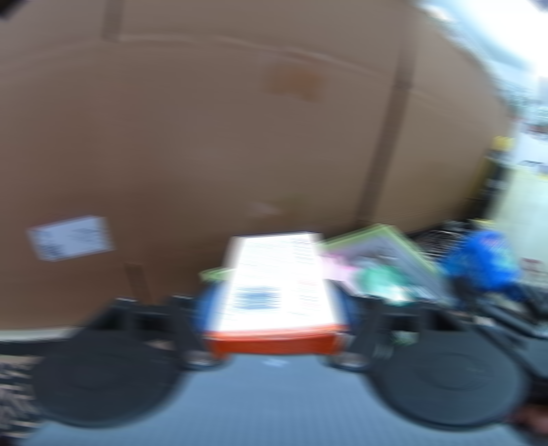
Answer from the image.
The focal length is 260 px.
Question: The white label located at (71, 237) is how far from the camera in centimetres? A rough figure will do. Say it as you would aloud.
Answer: nineteen centimetres

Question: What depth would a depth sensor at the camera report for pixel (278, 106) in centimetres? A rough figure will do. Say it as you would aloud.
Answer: twenty-three centimetres

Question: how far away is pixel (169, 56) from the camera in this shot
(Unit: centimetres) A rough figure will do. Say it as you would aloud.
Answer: sixteen centimetres

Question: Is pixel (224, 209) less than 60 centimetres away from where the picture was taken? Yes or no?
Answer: yes

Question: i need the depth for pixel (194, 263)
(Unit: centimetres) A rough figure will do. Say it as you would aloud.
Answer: twenty-nine centimetres

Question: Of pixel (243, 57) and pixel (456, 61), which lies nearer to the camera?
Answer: pixel (243, 57)

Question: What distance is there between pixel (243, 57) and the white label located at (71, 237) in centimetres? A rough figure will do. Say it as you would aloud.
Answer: twenty-four centimetres

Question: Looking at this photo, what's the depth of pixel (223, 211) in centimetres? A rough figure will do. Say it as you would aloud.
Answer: twenty-seven centimetres

